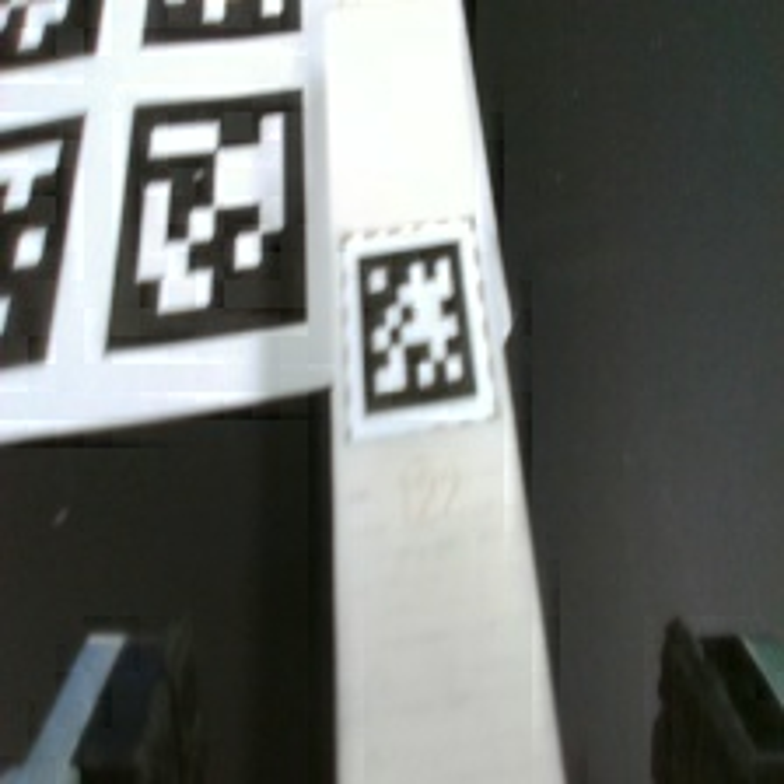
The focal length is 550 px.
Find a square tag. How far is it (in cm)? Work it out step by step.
Location: (414, 306)
Edges: (346, 337), (485, 320)
Span in pixels = sqrt((485 - 346)^2 + (337 - 320)^2) = 140 px
Physical span ≈ 2.5 cm
Distance = focal length * physical span / span in pixels = 550 * 2.5 / 140 = 9.8 cm
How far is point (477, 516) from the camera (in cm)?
8.7
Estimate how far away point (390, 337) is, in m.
0.098
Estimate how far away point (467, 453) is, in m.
0.090
